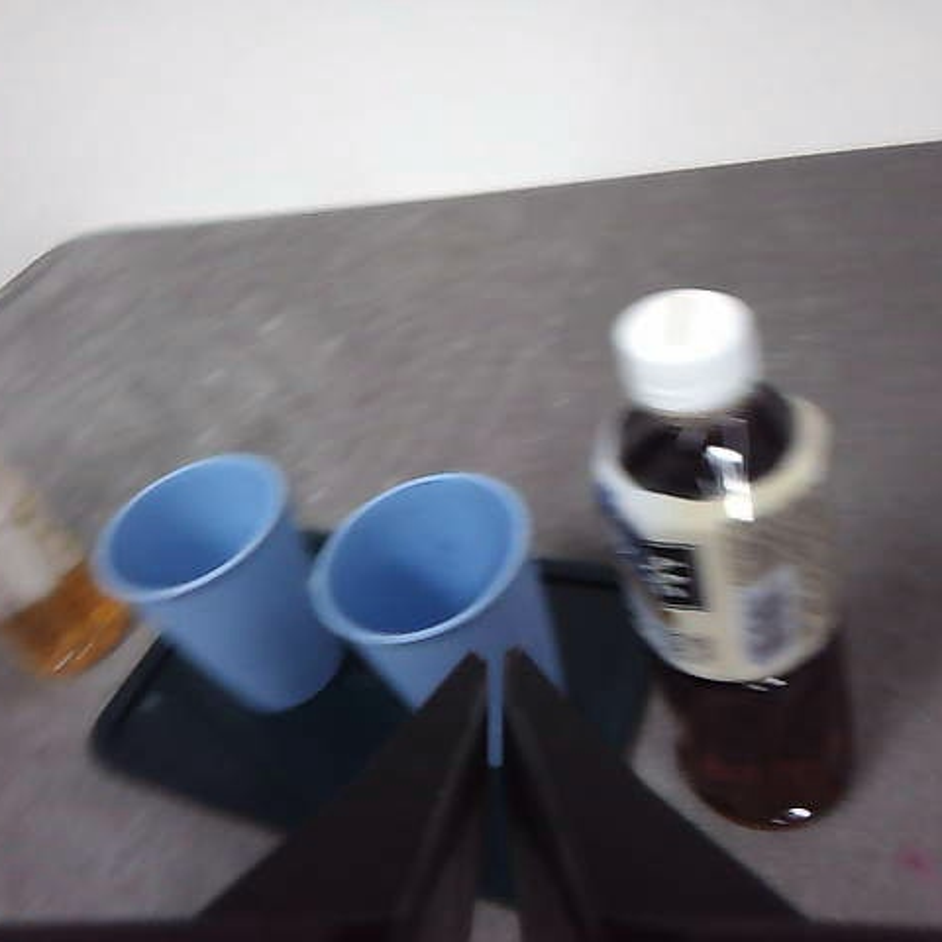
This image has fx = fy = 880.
Which has more distance from the camera: the blue cup at (203, 550) or the dark tea bottle? -> Looks like the blue cup.
Do you know how wide the dark tea bottle is, in centimetres? -> I'd estimate 5.9 cm.
What's the actual width across the blue cup at (203, 550), in centimetres? -> Around 7.2 cm across.
